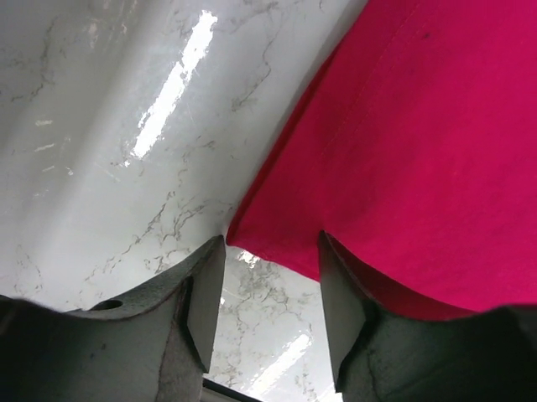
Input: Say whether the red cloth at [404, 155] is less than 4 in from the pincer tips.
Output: yes
